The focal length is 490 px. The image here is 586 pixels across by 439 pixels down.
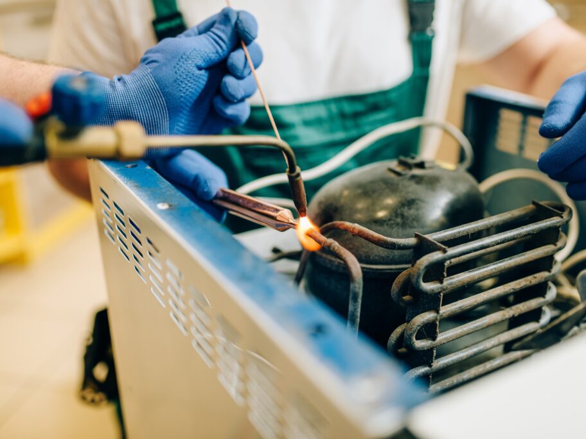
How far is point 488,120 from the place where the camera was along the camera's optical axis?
38.6 inches

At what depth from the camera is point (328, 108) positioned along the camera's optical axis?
3.52 feet

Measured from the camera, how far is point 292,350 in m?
0.30

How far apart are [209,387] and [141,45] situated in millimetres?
805

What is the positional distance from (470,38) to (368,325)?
0.92 meters

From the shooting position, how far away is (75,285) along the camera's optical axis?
81.5 inches

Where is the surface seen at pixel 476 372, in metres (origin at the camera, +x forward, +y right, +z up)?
(0.53, 0.20, -0.17)

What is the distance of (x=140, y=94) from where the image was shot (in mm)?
654

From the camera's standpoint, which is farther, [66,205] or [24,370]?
[66,205]

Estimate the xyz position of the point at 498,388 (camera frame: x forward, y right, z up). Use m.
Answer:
(0.30, 0.13, -0.10)

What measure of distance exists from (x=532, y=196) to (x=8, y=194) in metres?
2.05

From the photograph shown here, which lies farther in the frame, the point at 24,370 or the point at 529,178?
the point at 24,370

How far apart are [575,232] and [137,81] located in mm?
691

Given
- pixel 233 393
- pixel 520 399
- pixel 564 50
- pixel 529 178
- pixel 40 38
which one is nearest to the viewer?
pixel 520 399

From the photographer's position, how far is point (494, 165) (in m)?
0.98

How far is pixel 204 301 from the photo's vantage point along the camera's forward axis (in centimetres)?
42

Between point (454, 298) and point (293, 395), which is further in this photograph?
point (454, 298)

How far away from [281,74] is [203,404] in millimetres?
761

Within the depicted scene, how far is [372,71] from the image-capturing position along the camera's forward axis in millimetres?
1090

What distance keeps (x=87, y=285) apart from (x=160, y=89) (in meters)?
1.64

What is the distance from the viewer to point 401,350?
20.7 inches

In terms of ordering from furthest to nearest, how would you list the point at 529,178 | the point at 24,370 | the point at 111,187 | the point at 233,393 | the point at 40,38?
the point at 40,38
the point at 24,370
the point at 529,178
the point at 111,187
the point at 233,393

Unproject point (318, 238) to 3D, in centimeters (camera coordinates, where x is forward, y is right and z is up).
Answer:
(52, 3, -2)
